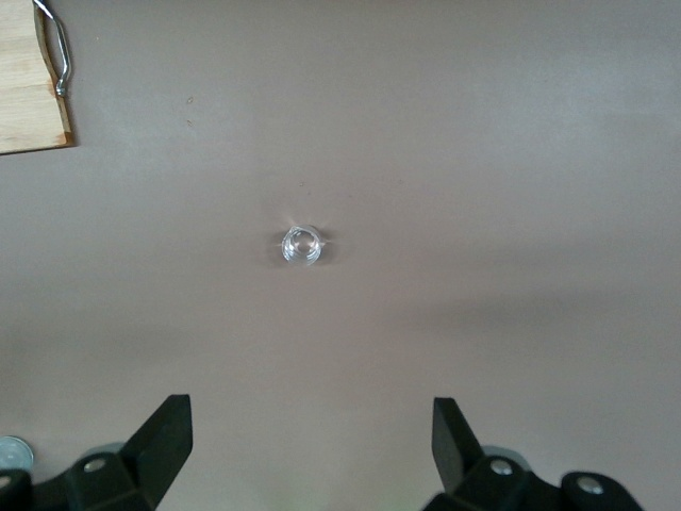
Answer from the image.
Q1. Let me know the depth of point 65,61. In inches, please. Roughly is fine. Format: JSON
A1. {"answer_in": 20}

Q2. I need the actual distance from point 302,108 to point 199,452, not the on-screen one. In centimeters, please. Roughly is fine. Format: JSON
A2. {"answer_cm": 54}

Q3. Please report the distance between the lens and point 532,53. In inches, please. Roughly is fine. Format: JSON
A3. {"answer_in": 21}

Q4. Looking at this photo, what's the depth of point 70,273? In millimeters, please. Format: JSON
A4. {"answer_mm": 580}

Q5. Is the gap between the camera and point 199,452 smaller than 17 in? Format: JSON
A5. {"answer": false}

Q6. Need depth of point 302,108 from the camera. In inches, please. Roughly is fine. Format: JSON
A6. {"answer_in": 21}

